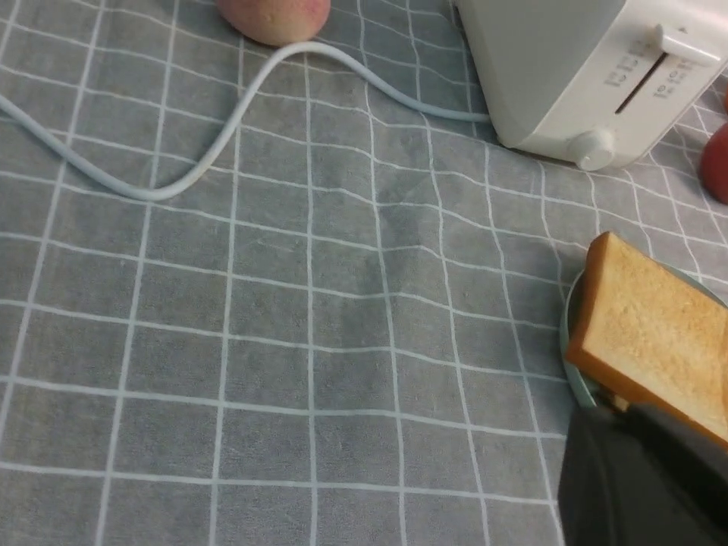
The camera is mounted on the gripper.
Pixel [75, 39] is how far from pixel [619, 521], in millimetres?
~423 mm
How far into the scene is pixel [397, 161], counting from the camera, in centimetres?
~48.9 cm
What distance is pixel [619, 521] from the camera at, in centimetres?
~8.0 cm
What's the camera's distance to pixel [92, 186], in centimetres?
~36.4 cm
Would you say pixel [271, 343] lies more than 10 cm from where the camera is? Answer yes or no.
Yes
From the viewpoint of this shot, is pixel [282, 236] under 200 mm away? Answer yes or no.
No
